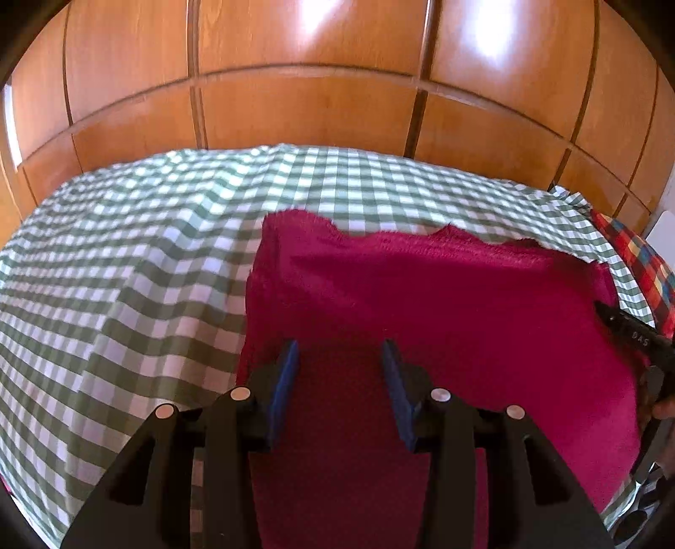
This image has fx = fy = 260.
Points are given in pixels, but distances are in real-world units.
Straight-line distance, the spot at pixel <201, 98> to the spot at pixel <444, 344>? 0.518 m
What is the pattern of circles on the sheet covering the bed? It is checked, not circles.
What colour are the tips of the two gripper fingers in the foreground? The tips of the gripper fingers are blue.
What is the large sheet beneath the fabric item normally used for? It is normally used to cover a mattress.
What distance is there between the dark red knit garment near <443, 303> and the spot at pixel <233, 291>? 0.149 m
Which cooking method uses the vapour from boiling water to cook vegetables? Steaming
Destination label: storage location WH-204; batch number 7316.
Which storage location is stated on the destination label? WH-204
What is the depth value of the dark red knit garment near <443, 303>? 0.153 m
